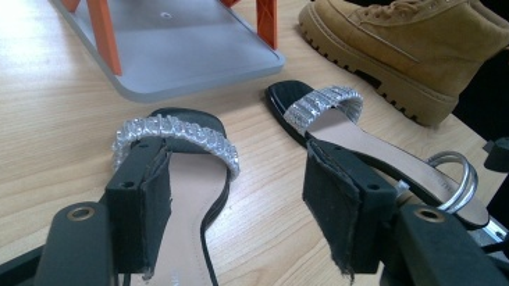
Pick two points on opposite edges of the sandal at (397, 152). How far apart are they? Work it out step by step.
Physical size ≈ 21.3 cm
Opposite edges: (268, 87), (475, 191)
Size in pixels = √((475 − 268)² + (191 − 87)²) = 232 px
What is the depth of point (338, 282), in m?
0.238
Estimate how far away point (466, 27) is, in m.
0.362
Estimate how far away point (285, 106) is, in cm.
33.6
